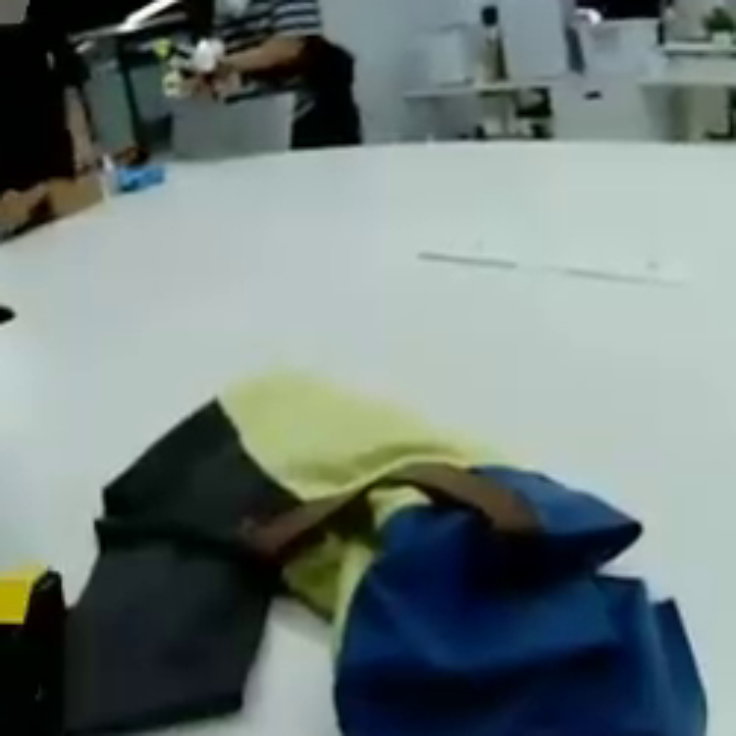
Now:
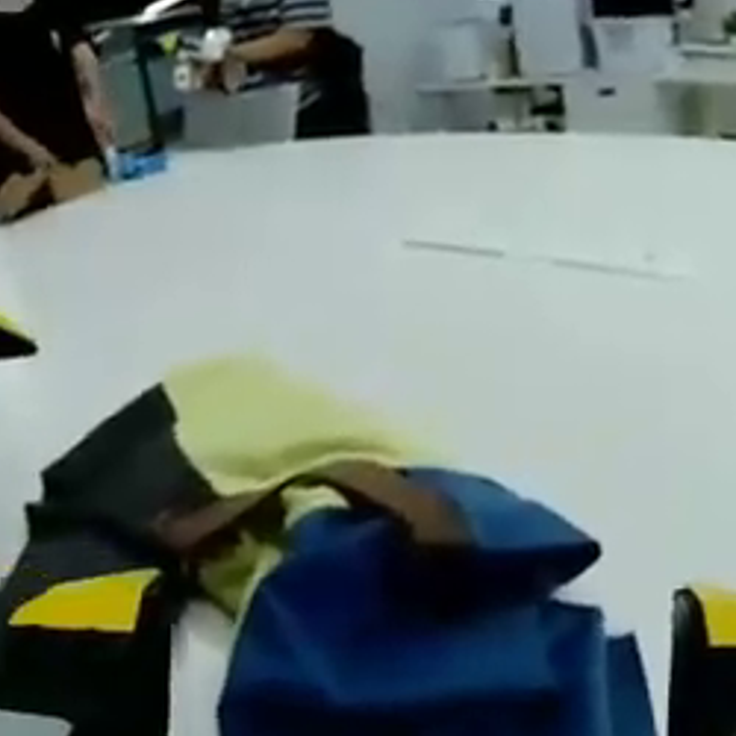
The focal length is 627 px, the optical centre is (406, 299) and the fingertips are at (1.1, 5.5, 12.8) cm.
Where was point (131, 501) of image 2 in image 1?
[207, 512]
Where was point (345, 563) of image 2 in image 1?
[439, 553]
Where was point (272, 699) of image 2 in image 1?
[385, 674]
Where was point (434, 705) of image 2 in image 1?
[520, 665]
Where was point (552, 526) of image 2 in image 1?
[600, 512]
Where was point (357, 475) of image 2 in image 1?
[437, 475]
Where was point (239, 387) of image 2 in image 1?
[299, 400]
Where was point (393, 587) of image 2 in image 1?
[478, 570]
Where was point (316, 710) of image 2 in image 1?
[424, 680]
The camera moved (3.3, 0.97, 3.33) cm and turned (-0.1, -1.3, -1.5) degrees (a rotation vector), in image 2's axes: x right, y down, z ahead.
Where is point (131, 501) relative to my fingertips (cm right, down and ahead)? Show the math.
Same point in image 1: (207, 512)
Lens distortion: too large to triangulate
Depth by eye ≈ 26.4 cm
Right of the camera ≈ -13.0 cm
Down from the camera ≈ 9.5 cm
Offset = (right, down, depth) − fingertips = (-13.0, 9.5, 26.4) − (1.1, 5.5, 12.8) = (-14.1, 4.0, 13.6) cm
Would closing now pinch that exact spot? no
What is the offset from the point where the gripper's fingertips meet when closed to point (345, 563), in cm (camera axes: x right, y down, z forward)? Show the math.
Same point in image 1: (439, 553)
Lens distortion: large, but it mostly cancels out here
Without the rotation = (439, 553) rotated by (0.1, 1.3, 1.5) degrees = (447, 553)
Shift in x = 447 − 345 = 102 px
Pixels from centre = 447 − 406 = 41 px
Depth = (focal length × move right − pixels from centre × move ahead) ÷ shift = (627 × 3.3 − 41 × 3.33) ÷ 102 = (2069.1 − 136.53) ÷ 102 = 1932.57 ÷ 102 = 18.9 cm
Right of the camera ≈ -2.0 cm
Down from the camera ≈ 8.5 cm
Offset = (right, down, depth) − fingertips = (-2.0, 8.5, 18.9) − (1.1, 5.5, 12.8) = (-3.1, 3.0, 6.1) cm
Would closing now pinch that exact spot? no
